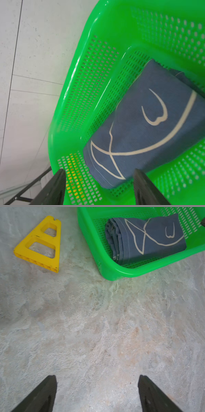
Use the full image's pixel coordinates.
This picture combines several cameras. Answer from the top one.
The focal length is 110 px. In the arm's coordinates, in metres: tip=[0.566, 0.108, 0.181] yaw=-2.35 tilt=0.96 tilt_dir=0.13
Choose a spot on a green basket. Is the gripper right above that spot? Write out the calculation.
Green basket: pixel (171, 26)
Spot straight below the gripper: (156, 147)
Gap right in the picture ≈ 0.028 m
Gap up in the picture ≈ 0.147 m
Picture right, in the arm's axes = (cos(yaw), sin(yaw)) = (cos(-2.35), sin(-2.35)) = (-0.703, -0.711)
Picture up, in the arm's axes = (-sin(yaw), cos(yaw)) = (0.711, -0.703)
Move = gap right * picture right + gap up * picture up = 0.028 * (-0.703, -0.711) + 0.147 * (0.711, -0.703) = (0.085, -0.123) m
Target = tip + move = (0.566, 0.108) + (0.085, -0.123) = (0.651, -0.015) m
Distance to move = sqrt(0.085^2 + (-0.123)^2) = 0.150 m
Lined up (within 0.02 m)? 0.150 >= 0.02, so no
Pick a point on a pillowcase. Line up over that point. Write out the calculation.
Pillowcase: pixel (152, 128)
Spot straight below the gripper: (156, 147)
Gap right in the picture ≈ -0.003 m
Gap up in the picture ≈ 0.027 m
Picture right, in the arm's axes = (cos(yaw), sin(yaw)) = (cos(-2.35), sin(-2.35)) = (-0.703, -0.711)
Picture up, in the arm's axes = (-sin(yaw), cos(yaw)) = (0.711, -0.703)
Move = gap right * picture right + gap up * picture up = -0.003 * (-0.703, -0.711) + 0.027 * (0.711, -0.703) = (0.021, -0.017) m
Target = tip + move = (0.566, 0.108) + (0.021, -0.017) = (0.587, 0.091) m
Distance to move = sqrt(0.021^2 + (-0.017)^2) = 0.027 m
Lined up before the move (within 0.02 m)? 0.027 >= 0.02, so no
